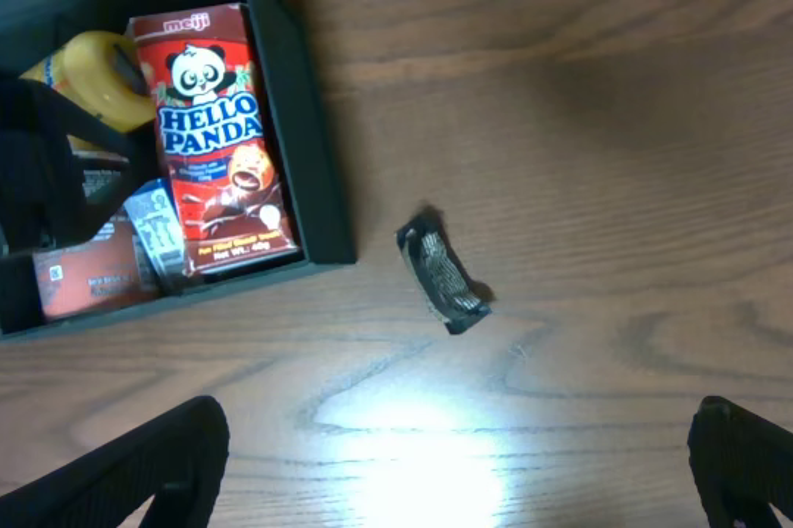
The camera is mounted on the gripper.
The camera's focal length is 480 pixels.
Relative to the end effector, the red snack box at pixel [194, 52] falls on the left.
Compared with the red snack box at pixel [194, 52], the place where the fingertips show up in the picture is lower.
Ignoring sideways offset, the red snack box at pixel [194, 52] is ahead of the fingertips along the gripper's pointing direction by 204 mm.
